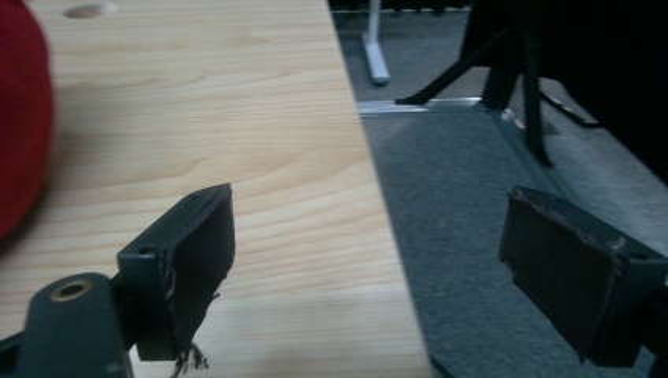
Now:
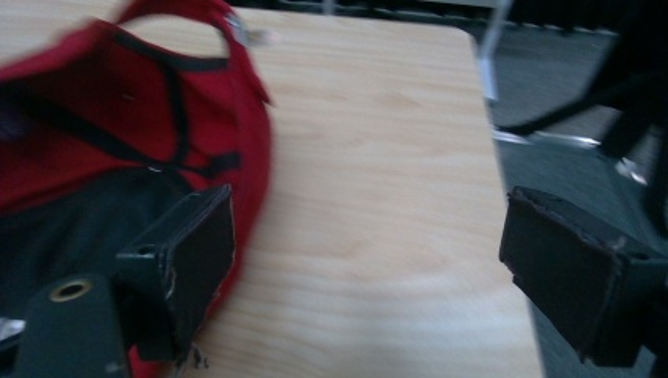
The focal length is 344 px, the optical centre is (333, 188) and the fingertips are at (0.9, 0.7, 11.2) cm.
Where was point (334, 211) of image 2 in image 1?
[168, 139]
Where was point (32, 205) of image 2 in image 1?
out of view
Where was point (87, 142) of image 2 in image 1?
out of view
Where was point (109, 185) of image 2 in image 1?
out of view
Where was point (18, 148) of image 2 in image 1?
out of view
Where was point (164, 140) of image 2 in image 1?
out of view
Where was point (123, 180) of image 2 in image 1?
out of view
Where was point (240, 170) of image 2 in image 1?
[27, 119]
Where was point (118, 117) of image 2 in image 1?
out of view
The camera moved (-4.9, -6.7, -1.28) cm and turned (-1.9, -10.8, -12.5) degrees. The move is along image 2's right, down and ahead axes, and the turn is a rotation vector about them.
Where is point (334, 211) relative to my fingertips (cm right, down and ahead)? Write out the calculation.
In image 1: (168, 139)
Lens distortion: small
Corrected for the turn = (168, 139) rotated by (1.9, 10.8, 12.5) degrees = (255, 105)
Disparity in y = 105 − 211 = -106 px
Pixels from centre = 105 − 188 = -83 px
Depth = (focal length × move down − pixels from centre × move ahead) / disparity = (344 × (-6.7) − (-83) × (-1.28)) / (-106) = (-2304.8 − 106.24) / (-106) = -2411.04 / (-106) = 22.7 cm
Right of the camera = (x − centre x) × depth / focal length = (334 − 333) × 22.7 / 344 = 0.1 cm
Down from the camera = (y − centre y) × depth / focal length = (211 − 188) × 22.7 / 344 = 1.5 cm
Offset = (right, down, depth) − fingertips = (0.1, 1.5, 22.7) − (0.9, 0.7, 11.2) = (-0.8, 0.8, 11.5) cm
Between the fingers? no
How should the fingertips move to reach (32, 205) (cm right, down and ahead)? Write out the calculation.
In image 1: out of view, so can't triangulate
Depth by eye ≈ 21.0 cm
Right of the camera ≈ -18.6 cm
Down from the camera ≈ 1.1 cm
Offset = (right, down, depth) − fingertips = (-18.6, 1.1, 21.0) − (0.9, 0.7, 11.2) = (-19.5, 0.4, 9.8) cm
Between the fingers? no
